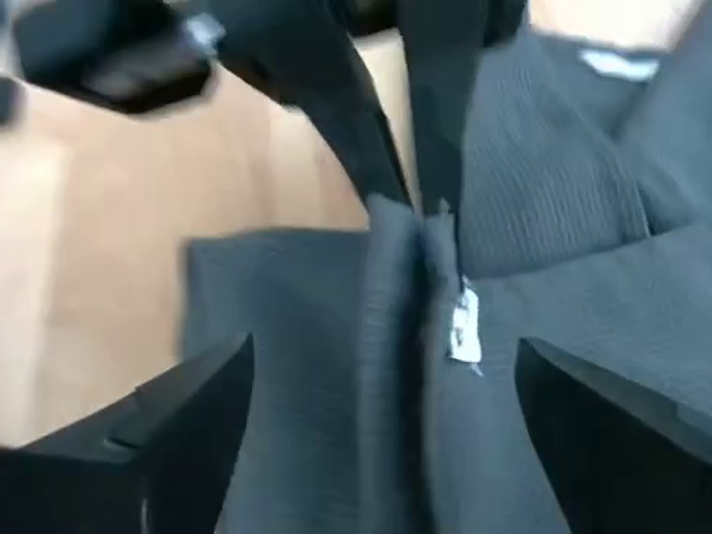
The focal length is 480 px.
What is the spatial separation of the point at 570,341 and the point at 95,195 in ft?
0.67

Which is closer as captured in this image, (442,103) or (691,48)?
(442,103)

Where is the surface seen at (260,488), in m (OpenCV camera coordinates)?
(-0.032, 0.075, 0.161)

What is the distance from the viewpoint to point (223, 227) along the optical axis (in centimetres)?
21.1

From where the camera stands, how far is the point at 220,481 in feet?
0.28

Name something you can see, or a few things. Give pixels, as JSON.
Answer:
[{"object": "small white tag", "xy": [463, 330]}]

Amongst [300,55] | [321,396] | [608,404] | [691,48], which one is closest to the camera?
[608,404]

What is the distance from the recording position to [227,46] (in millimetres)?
107

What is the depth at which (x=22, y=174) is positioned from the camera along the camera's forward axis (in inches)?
8.17

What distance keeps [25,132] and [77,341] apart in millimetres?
108

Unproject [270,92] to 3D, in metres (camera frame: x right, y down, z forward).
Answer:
(-0.025, -0.051, 0.141)

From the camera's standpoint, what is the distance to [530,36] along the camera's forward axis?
275 millimetres

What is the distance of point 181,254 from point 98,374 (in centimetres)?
5.7

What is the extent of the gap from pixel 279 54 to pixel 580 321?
141 mm

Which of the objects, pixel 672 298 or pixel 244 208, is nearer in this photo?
pixel 672 298

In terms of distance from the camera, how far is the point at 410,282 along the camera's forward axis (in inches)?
4.51

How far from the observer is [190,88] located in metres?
0.15

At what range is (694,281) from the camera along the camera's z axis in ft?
0.62
